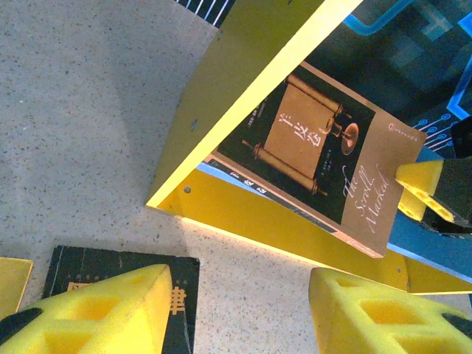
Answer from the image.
Query: From the camera's view, the black book located at column 88, row 265 is on which side of the brown-black book located at column 318, row 140: left or right?
Result: left
Query: If this photo were rotated 180 degrees, would the brown-black book located at column 318, row 140 end up left of centre?
Result: yes
Query: Suppose the black book located at column 88, row 265 was the goal and the gripper had been traveling to the left as the camera sees it. Has it overshot or stopped short?
Result: stopped short
